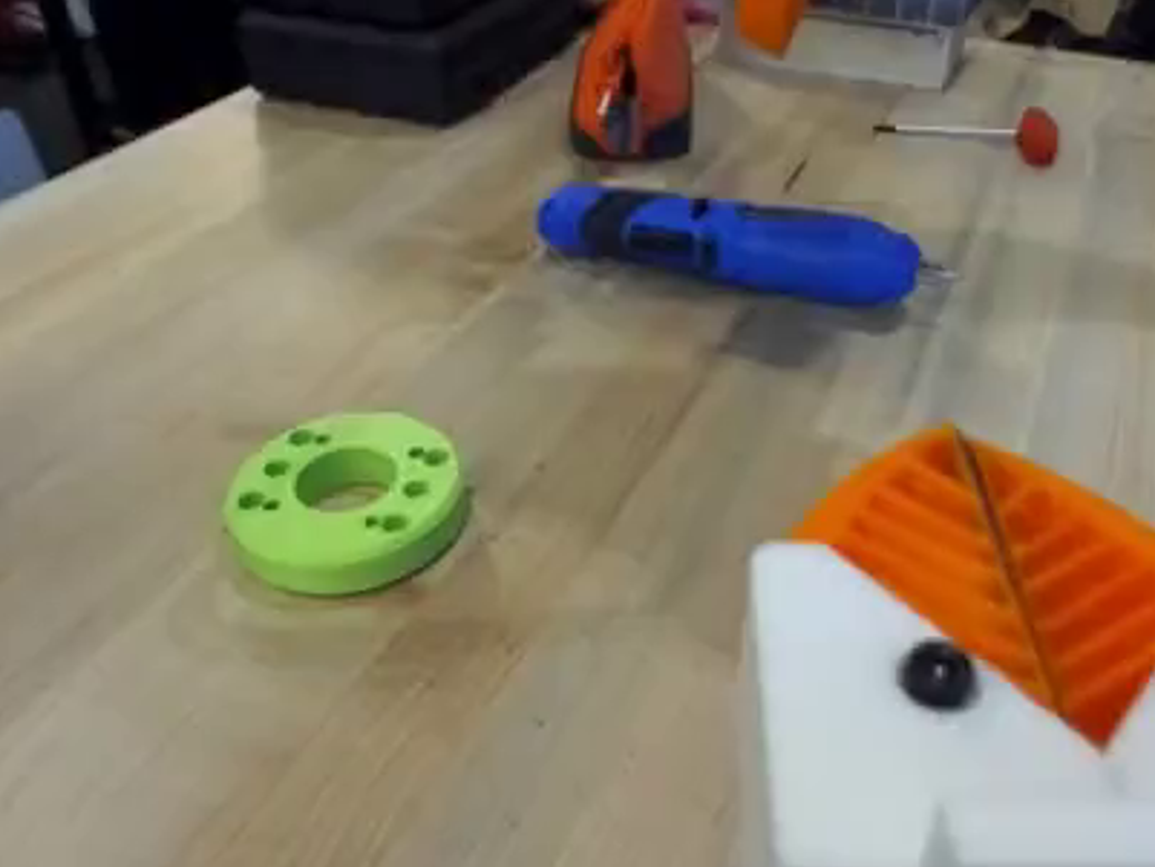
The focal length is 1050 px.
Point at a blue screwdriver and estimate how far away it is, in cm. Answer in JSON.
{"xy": [830, 257], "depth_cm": 52.5}
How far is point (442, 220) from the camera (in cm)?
61.9
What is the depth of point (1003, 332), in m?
0.537
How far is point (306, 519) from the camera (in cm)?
38.4
